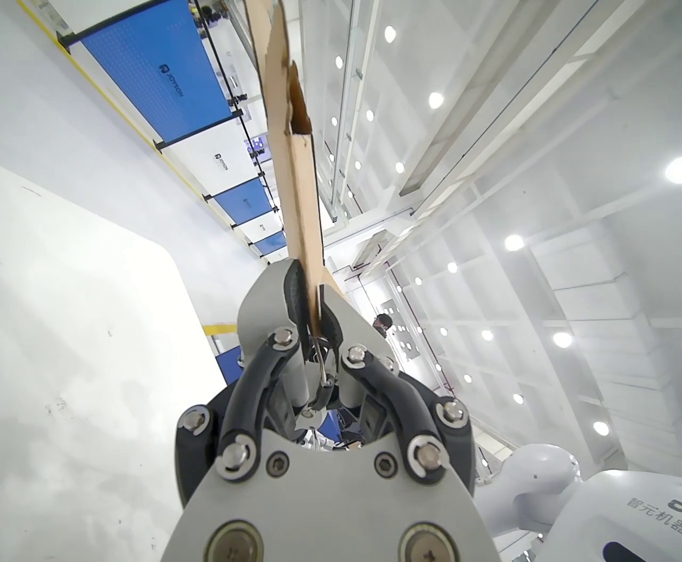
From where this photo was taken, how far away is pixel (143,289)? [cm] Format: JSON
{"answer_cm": 48.3}
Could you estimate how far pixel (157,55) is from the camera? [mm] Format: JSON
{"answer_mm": 2197}
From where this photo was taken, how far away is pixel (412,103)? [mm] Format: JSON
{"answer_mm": 3925}
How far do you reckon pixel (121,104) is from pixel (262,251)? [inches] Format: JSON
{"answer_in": 173.5}
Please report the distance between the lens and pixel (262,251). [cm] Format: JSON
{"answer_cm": 671.7}
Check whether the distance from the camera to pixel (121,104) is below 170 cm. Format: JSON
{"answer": false}
